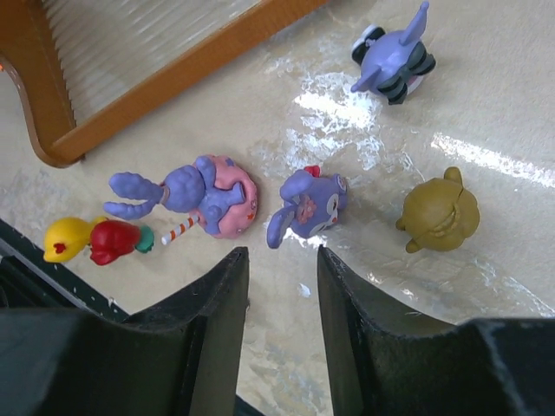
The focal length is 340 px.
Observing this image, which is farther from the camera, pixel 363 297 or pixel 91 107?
pixel 91 107

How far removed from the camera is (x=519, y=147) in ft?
0.60

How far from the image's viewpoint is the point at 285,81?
0.789 feet

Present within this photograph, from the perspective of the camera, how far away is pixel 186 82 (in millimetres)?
257

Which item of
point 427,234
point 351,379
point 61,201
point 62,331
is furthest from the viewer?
point 61,201

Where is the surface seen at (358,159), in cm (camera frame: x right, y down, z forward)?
(4.8, -3.5, 22.2)

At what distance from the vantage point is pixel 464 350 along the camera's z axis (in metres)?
0.03

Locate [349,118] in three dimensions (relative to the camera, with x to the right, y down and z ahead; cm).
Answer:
(4.2, -6.2, 22.3)

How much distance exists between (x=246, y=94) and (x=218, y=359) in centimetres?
21.2

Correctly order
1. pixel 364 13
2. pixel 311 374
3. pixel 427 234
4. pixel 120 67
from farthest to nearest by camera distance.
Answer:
pixel 120 67, pixel 311 374, pixel 364 13, pixel 427 234

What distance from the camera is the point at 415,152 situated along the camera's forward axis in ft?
0.68

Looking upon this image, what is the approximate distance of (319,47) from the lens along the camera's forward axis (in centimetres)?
22.9

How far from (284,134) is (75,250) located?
0.20m

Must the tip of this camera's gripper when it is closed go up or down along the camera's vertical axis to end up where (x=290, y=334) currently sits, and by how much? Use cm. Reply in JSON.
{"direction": "down", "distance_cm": 7.1}

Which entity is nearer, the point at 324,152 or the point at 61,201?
the point at 324,152

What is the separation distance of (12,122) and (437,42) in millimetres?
442

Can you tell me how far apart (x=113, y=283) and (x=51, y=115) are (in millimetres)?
168

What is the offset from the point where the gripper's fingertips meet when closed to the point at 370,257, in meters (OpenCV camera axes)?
(0.057, 0.011, 0.073)

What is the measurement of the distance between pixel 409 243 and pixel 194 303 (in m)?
0.14

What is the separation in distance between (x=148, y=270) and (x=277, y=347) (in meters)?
0.14

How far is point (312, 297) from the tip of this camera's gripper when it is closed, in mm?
102

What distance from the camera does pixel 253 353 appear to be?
10.40 inches

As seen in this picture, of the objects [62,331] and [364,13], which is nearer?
[62,331]

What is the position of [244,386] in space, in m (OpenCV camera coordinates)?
(-0.031, 0.138, 0.269)

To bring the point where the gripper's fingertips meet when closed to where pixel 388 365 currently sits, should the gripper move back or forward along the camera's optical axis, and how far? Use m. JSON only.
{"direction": "back", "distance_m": 0.097}

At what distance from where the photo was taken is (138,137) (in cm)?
30.4

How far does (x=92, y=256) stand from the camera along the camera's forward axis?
0.857ft
